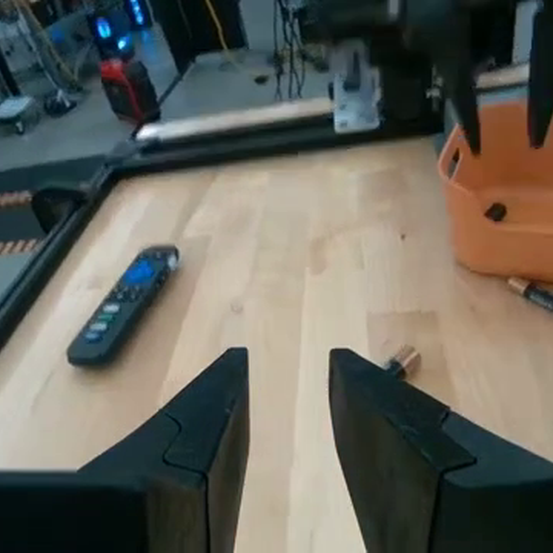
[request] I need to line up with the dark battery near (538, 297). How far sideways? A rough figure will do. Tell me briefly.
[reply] Roughly 18 cm right.
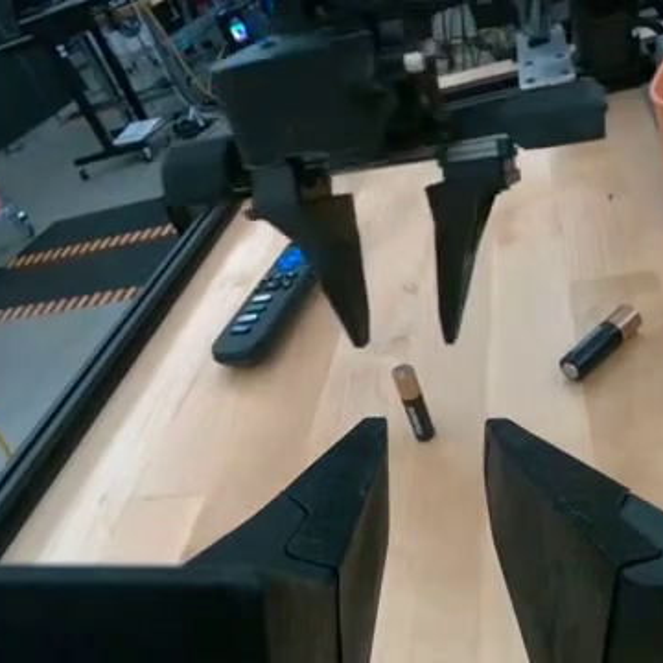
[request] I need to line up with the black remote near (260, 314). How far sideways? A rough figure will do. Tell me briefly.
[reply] Roughly 10 cm left.
